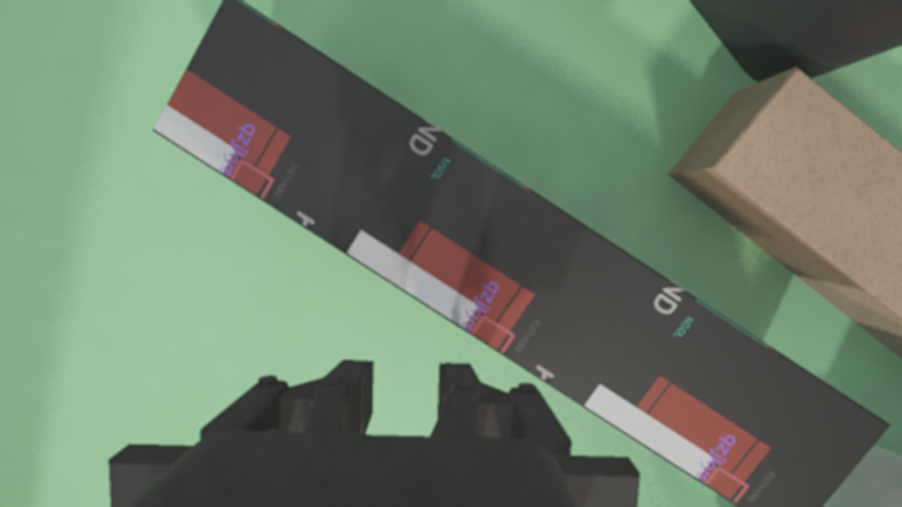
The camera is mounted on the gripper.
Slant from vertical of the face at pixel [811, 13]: 0°
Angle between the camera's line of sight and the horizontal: 83°
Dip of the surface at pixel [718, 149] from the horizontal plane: 89°
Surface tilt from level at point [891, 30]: 90°
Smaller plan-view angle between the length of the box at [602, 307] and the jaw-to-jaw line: 31°
